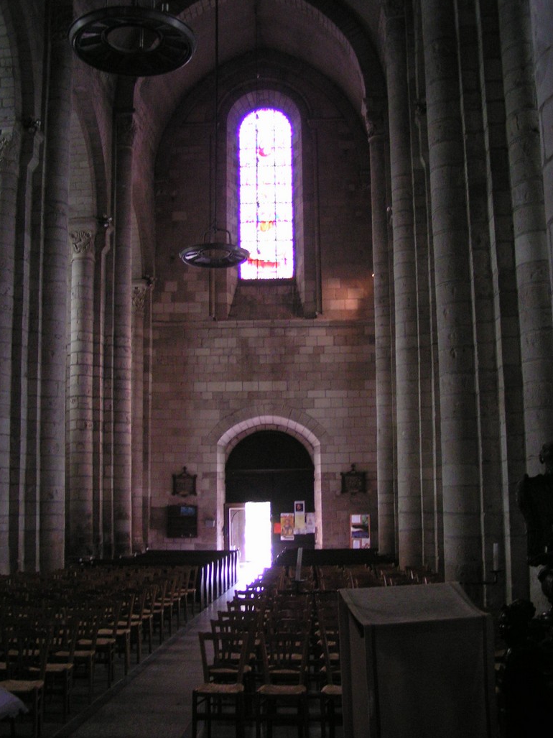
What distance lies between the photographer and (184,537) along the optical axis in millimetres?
26640

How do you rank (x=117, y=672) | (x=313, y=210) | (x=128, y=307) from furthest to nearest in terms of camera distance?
(x=313, y=210)
(x=128, y=307)
(x=117, y=672)

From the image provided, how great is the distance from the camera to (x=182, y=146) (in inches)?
1122

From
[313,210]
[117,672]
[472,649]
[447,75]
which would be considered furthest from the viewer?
[313,210]

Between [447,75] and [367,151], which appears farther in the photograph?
[367,151]

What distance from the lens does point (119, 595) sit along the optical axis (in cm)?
1066

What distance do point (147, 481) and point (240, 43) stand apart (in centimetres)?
1465

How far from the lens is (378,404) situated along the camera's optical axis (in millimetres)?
21742

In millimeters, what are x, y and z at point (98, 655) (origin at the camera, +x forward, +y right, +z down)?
(10709, -2241, 3603)

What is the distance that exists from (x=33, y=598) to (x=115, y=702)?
2.40m

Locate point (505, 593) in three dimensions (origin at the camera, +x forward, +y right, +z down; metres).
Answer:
(10.86, 2.93, 2.88)

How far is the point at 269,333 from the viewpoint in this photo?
27263 mm

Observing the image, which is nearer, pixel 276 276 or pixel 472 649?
pixel 472 649

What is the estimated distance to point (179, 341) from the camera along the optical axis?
90.1 feet

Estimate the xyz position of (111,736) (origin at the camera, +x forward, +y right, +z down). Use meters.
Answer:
(7.24, -1.40, 3.13)

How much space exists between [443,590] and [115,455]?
20.0 meters

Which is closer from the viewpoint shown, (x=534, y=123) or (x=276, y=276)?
(x=534, y=123)

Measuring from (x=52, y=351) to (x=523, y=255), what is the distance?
33.0 ft

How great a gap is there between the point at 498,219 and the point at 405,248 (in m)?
6.32

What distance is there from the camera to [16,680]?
24.1 ft

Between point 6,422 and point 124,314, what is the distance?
816 centimetres

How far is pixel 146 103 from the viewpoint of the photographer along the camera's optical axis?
85.0ft

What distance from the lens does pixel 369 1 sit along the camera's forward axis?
22.3 m
